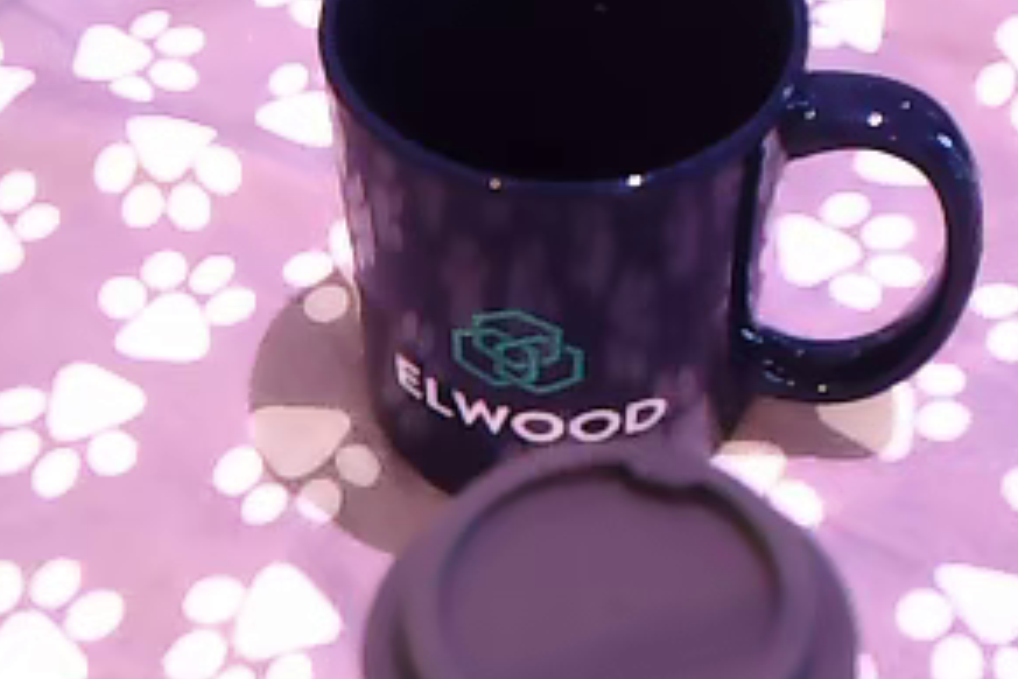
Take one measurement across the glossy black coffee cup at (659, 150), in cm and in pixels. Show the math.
True size ≈ 10.3 cm
Edge pixels: (345, 198), (943, 108)
Size in pixels = √((943 − 345)² + (198 − 108)²) = 605 px
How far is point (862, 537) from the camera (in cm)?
31.7
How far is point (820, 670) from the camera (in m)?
0.102
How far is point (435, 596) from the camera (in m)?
0.105
